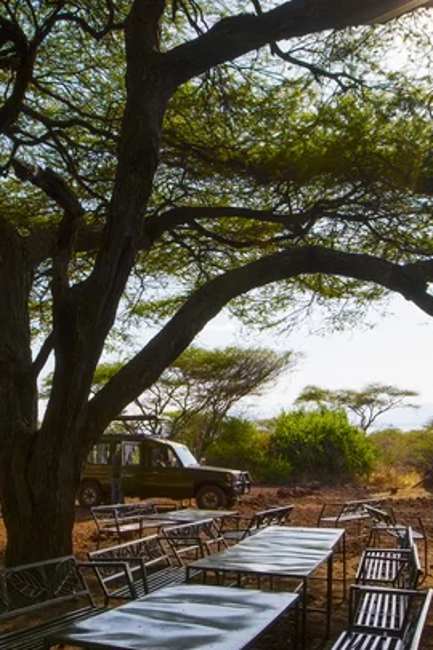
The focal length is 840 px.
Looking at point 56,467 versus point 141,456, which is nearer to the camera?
point 56,467

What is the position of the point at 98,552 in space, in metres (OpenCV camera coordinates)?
(-0.84, 1.63, 5.98)

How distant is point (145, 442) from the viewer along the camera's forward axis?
1801 centimetres

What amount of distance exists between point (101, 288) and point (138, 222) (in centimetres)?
72

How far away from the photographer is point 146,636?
11.7 ft

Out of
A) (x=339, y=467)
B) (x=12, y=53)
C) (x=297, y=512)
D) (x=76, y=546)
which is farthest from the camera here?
(x=339, y=467)

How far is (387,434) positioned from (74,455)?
131 feet

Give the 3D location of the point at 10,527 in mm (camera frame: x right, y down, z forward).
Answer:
(-1950, 1912, 7880)

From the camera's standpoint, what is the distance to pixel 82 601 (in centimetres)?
762

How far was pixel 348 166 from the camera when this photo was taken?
10077mm

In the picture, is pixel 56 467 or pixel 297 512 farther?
pixel 297 512

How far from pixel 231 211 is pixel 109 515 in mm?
6629

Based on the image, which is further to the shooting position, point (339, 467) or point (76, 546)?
point (339, 467)

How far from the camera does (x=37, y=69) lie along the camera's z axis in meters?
10.7

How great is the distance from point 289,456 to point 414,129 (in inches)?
673

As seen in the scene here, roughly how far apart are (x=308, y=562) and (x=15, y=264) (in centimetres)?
452

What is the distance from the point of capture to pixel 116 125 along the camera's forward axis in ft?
35.8

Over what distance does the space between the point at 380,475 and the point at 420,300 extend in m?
18.2

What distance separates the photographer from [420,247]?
11984mm

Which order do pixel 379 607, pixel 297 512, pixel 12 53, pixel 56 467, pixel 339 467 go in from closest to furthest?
pixel 379 607
pixel 56 467
pixel 12 53
pixel 297 512
pixel 339 467

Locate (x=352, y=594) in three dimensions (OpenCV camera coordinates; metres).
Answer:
(0.85, 1.69, 5.32)

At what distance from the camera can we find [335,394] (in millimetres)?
40240

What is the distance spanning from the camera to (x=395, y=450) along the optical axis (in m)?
41.3
